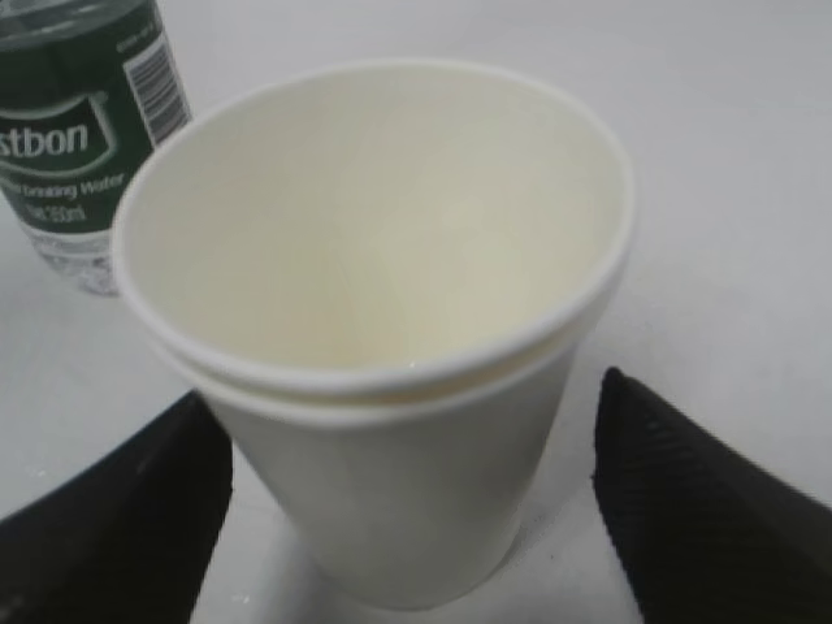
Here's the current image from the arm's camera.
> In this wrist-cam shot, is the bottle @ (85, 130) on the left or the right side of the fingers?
left
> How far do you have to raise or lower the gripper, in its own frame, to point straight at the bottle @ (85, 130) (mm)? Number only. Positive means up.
42
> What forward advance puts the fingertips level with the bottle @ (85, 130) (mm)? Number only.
70
